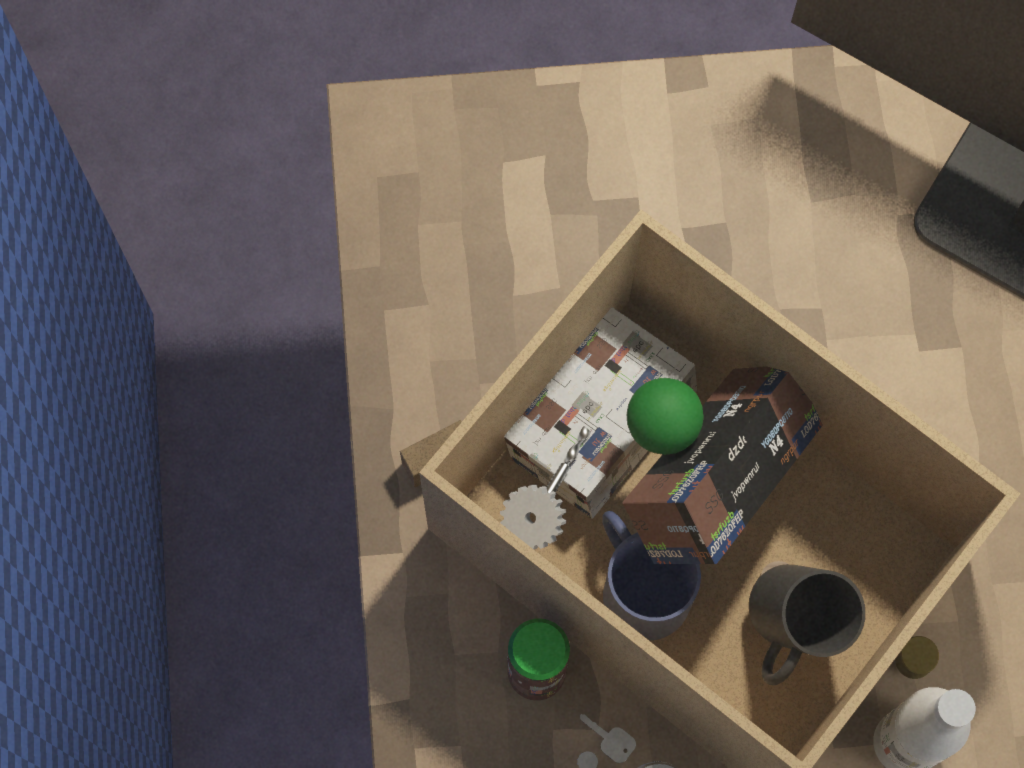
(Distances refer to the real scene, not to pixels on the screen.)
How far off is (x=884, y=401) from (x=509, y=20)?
4.099ft

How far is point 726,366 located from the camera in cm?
207.4

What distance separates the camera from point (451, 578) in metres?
2.044

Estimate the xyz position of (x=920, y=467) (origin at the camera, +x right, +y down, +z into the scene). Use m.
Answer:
(0.356, 0.073, 1.932)

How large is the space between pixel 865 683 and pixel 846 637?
0.123m

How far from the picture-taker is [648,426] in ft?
6.217

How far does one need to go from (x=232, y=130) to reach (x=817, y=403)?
1.189 m

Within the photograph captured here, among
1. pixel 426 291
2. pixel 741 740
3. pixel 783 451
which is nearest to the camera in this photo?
pixel 741 740

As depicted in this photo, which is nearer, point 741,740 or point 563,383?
point 741,740

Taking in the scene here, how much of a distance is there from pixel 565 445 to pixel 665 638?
0.659 ft

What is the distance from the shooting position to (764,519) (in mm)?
2058

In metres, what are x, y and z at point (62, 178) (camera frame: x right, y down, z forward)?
(-0.453, -0.207, 2.236)

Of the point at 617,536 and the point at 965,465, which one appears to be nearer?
the point at 965,465

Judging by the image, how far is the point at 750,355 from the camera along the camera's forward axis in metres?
2.000

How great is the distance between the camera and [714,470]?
188.1cm

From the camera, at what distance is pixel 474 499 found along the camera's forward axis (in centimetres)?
206.2

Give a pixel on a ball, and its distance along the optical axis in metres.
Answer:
[664,416], 1.890 metres

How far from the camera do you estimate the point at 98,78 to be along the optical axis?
9.642 ft
